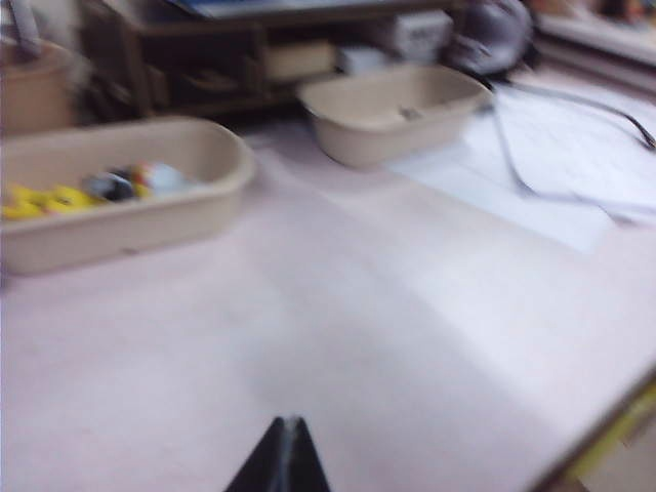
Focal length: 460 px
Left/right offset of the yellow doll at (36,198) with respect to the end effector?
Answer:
19.3cm to the left or so.
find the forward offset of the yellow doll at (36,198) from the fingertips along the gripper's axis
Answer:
Close to 22.2cm.
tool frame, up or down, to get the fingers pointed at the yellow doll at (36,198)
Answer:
Move down.
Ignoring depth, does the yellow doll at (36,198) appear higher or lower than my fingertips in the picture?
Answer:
In the picture, the yellow doll at (36,198) appears higher than the fingertips.
